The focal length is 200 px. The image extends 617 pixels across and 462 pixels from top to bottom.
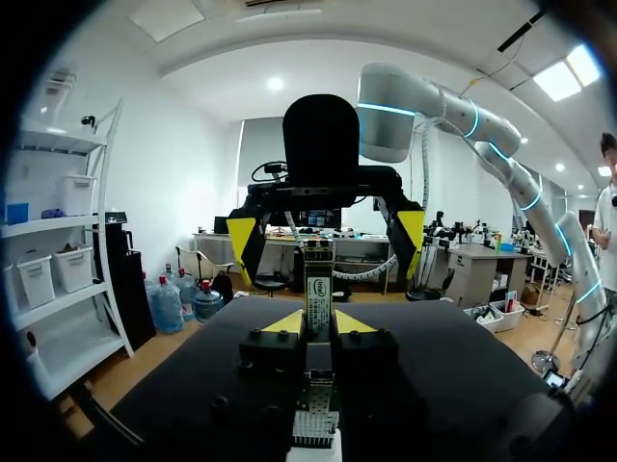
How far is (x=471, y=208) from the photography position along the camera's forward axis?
2.489 meters

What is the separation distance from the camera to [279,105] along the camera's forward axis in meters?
2.389

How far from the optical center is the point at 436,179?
8.463ft

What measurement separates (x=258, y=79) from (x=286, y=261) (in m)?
2.424

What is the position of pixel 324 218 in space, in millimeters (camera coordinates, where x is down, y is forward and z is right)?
(-236, 2763, 86)

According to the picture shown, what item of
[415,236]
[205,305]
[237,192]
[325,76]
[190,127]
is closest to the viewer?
[415,236]

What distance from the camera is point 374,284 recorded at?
289.3 centimetres

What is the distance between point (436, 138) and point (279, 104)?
2.394 metres

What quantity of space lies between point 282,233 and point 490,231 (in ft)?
9.656

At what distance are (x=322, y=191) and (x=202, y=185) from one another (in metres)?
2.865

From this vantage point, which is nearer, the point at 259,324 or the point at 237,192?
the point at 259,324

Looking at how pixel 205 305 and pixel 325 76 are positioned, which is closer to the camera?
pixel 205 305

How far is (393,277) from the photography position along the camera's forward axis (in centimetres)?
279.6

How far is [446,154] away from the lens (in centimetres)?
250.4

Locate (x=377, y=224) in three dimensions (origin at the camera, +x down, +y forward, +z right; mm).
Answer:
(-149, 2788, 839)

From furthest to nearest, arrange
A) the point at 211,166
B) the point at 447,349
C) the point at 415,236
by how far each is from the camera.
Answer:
1. the point at 211,166
2. the point at 447,349
3. the point at 415,236

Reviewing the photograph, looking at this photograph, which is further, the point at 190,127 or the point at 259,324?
the point at 190,127

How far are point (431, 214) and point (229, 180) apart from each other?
313.1cm

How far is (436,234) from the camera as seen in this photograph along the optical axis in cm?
183.3

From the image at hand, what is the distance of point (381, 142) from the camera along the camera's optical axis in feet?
0.930

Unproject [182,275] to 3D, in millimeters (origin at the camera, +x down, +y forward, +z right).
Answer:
(390, 1608, -1300)

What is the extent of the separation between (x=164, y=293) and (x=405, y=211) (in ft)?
5.850

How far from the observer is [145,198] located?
1.434 metres
